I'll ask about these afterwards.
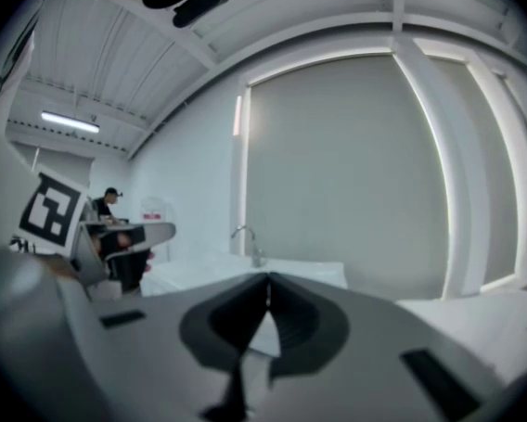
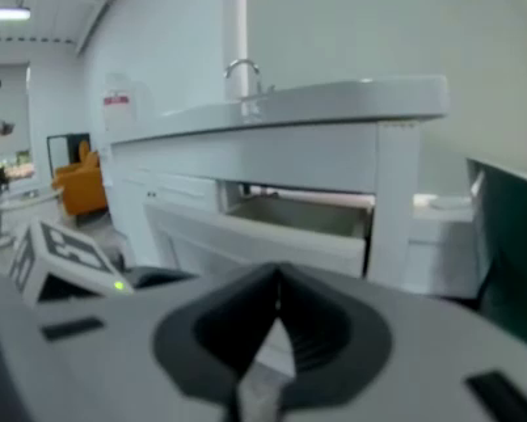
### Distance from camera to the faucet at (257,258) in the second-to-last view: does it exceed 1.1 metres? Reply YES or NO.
NO

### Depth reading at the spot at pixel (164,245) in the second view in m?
about 0.284 metres

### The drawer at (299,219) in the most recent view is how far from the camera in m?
about 0.393 metres

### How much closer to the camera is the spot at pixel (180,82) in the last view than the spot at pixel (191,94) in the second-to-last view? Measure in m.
0.396 metres

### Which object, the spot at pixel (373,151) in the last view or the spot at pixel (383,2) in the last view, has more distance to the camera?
the spot at pixel (383,2) in the last view

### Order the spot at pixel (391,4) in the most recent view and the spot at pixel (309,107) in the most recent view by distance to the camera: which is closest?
the spot at pixel (309,107) in the most recent view

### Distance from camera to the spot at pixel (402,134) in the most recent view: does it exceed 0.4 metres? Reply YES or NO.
NO

